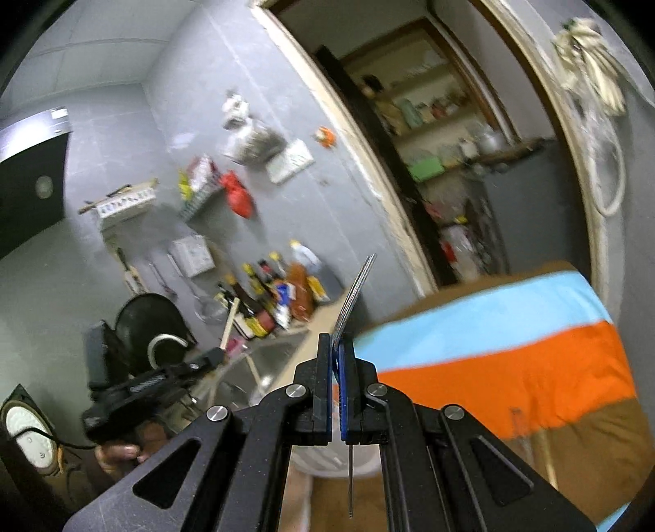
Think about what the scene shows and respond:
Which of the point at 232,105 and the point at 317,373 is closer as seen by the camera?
the point at 317,373

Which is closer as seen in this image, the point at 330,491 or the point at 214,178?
the point at 330,491

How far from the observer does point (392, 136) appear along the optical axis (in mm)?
1721

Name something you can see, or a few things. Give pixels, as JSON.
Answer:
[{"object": "metal fork", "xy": [355, 293]}, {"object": "chopstick", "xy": [229, 323]}]

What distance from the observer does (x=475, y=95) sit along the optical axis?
1253mm

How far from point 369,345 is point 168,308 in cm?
72.0

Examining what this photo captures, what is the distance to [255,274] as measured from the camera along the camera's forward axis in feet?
3.429

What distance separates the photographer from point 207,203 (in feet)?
3.166

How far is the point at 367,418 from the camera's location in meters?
0.069

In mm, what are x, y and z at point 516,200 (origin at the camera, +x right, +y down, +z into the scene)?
(812, -326, 833)

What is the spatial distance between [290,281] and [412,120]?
5.277ft

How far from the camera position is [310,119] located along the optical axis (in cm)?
69.6

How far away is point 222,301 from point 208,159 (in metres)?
0.611

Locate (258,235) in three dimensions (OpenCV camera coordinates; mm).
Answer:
(-285, -165, 985)

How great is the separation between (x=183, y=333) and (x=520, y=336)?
993mm

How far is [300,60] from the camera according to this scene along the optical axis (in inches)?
23.79

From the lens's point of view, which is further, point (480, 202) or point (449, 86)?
point (449, 86)

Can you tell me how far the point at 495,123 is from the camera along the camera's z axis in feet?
4.145
